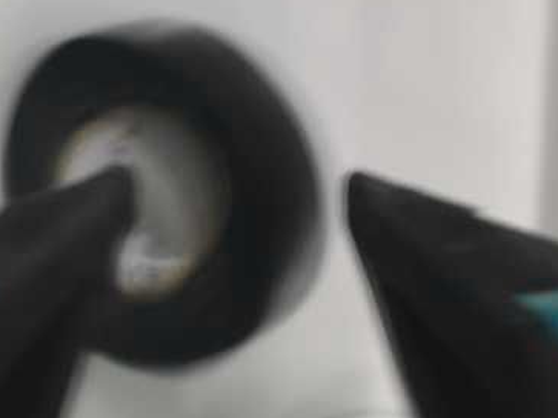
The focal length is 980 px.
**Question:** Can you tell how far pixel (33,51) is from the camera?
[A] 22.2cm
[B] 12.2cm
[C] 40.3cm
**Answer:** [A]

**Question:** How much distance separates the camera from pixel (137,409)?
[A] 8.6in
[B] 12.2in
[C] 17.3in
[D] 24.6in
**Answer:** [A]

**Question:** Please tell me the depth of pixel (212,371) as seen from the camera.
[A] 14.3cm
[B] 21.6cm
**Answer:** [B]

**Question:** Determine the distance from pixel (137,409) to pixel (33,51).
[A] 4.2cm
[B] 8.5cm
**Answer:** [B]

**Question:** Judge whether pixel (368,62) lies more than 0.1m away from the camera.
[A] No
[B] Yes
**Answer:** [B]

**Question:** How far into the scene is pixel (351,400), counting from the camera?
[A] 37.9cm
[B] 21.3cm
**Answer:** [B]

